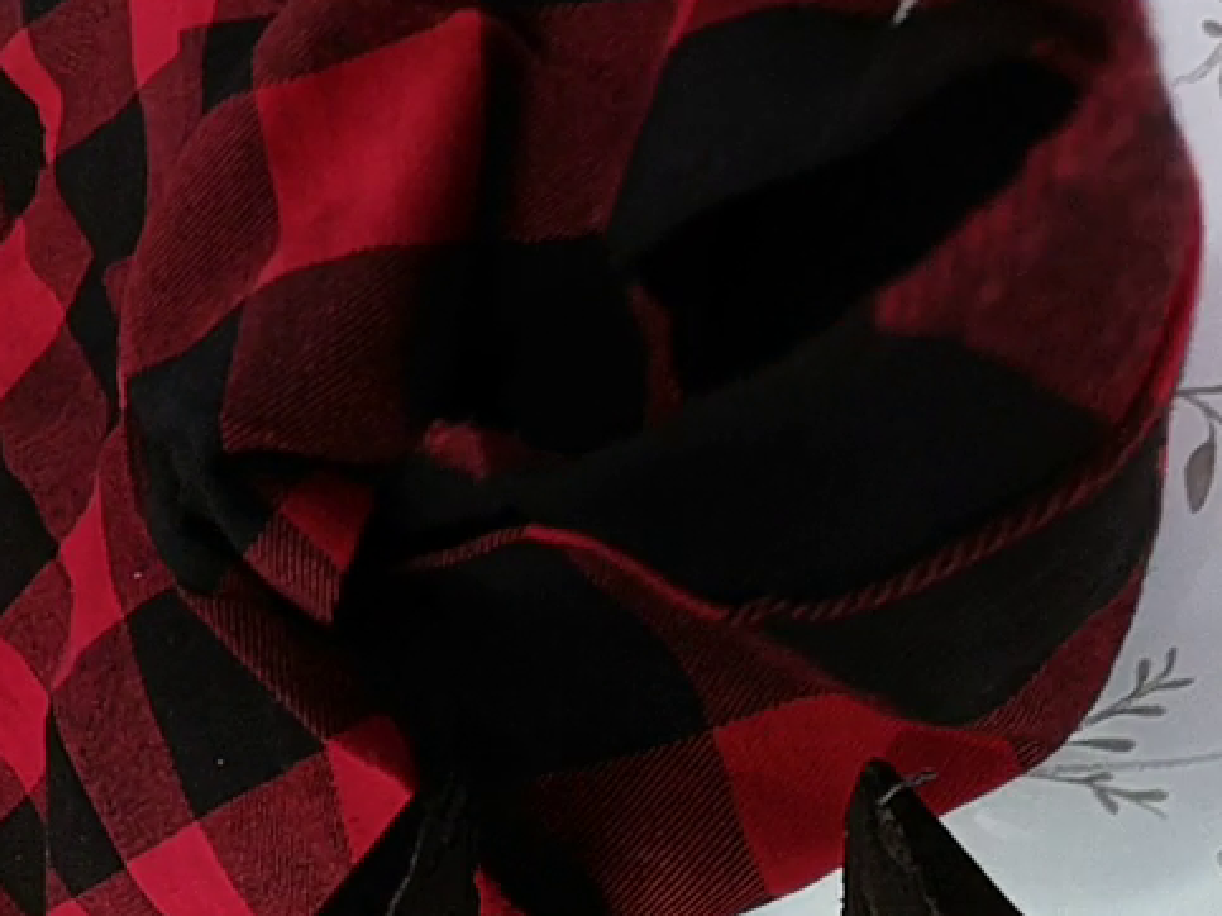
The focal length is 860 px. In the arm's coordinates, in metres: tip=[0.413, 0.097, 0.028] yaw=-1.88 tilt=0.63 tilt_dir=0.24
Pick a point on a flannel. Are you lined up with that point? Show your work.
Flannel: at (517, 292)
Spot straight below the gripper: (694, 766)
Offset right in the image: about -0.027 m
Offset up in the image: about 0.066 m
Image right, in the arm's axes = (cos(yaw), sin(yaw)) = (cos(-1.88), sin(-1.88)) = (-0.304, -0.953)
Image up, in the arm's axes = (-sin(yaw), cos(yaw)) = (0.953, -0.304)
Move = offset right * image right + offset up * image up = -0.027 * (-0.304, -0.953) + 0.066 * (0.953, -0.304) = (0.071, 0.006) m
New position = tip + move = (0.413, 0.097) + (0.071, 0.006) = (0.484, 0.103) m
Length of the move = sqrt(0.071^2 + 0.006^2) = 0.071 m
Lined up (within 0.02 m)? 0.071 >= 0.02, so no
